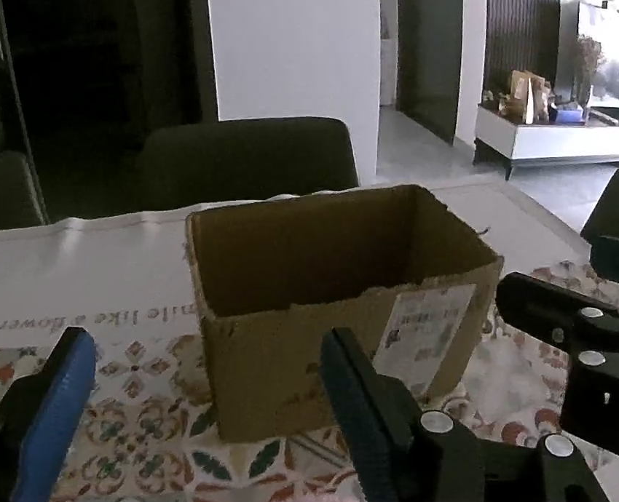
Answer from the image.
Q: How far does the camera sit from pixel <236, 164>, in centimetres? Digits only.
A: 73.8
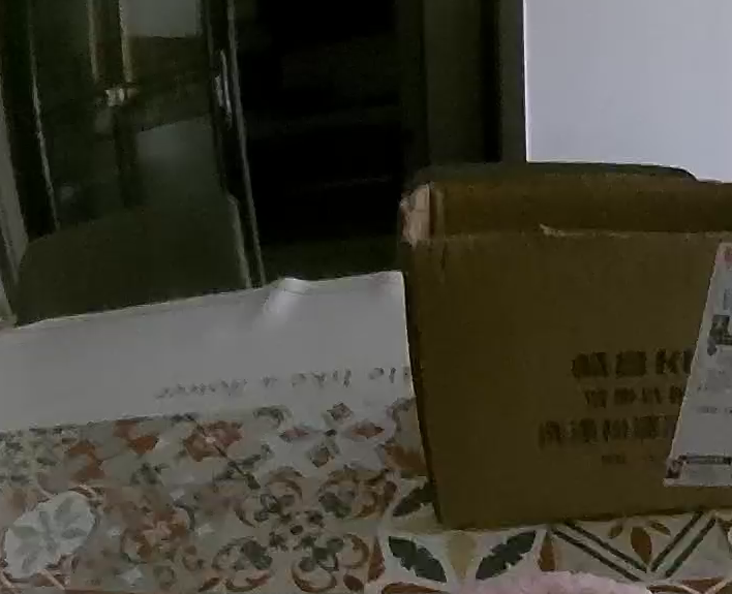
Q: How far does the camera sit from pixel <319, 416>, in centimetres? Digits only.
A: 44.6
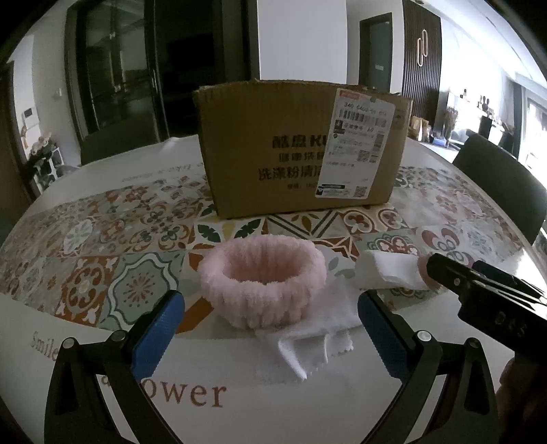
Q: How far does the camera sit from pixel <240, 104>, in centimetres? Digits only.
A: 15.9
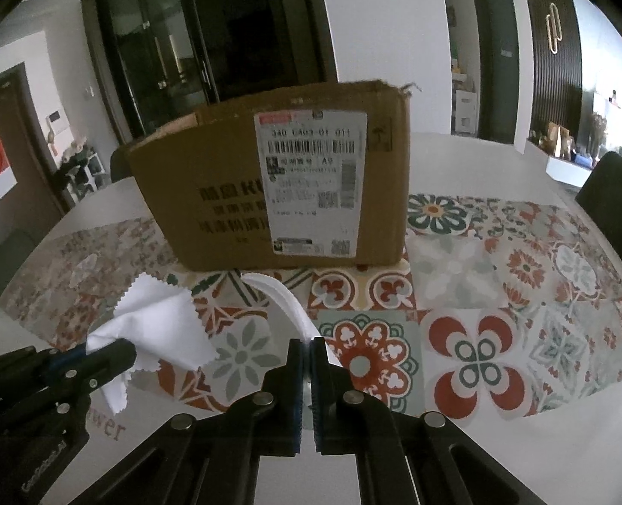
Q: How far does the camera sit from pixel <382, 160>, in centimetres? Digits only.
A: 17.1
